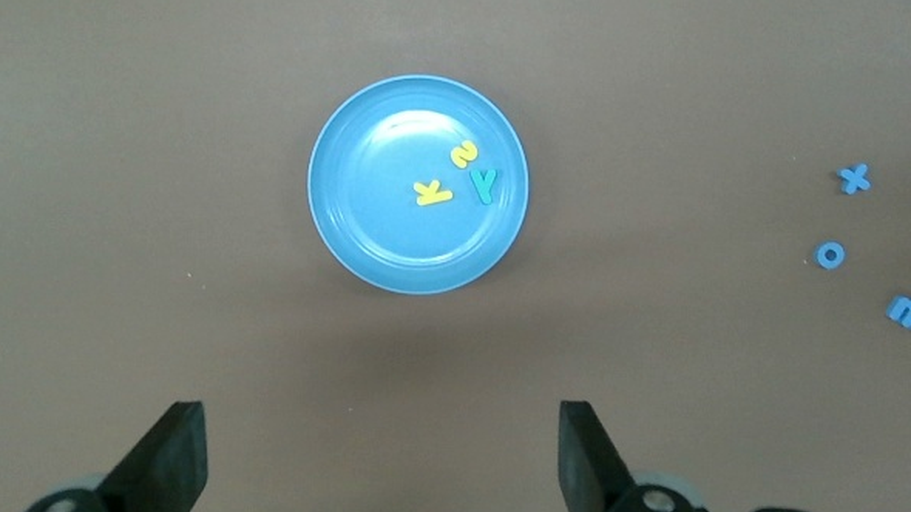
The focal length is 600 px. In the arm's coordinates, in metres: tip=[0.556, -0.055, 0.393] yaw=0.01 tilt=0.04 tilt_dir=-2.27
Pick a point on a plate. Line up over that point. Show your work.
Plate: pixel (420, 184)
Where the gripper would land: (422, 205)
Offset right in the image ≈ -0.002 m
Offset up in the image ≈ 0.020 m
Image right, in the arm's axes = (cos(yaw), sin(yaw)) = (cos(0.01), sin(0.01)) = (1.000, 0.010)
Image up, in the arm's axes = (-sin(yaw), cos(yaw)) = (-0.010, 1.000)
Move = offset right × image right + offset up × image up = -0.002 × (1.000, 0.010) + 0.020 × (-0.010, 1.000) = (-0.002, 0.020) m
Target = tip + move = (0.556, -0.055) + (-0.002, 0.020) = (0.554, -0.035) m
Distance to move = √((-0.002)² + 0.020²) = 0.02010 m
Lined up already (within 0.02 m)? 0.02010 ≥ 0.02, so no
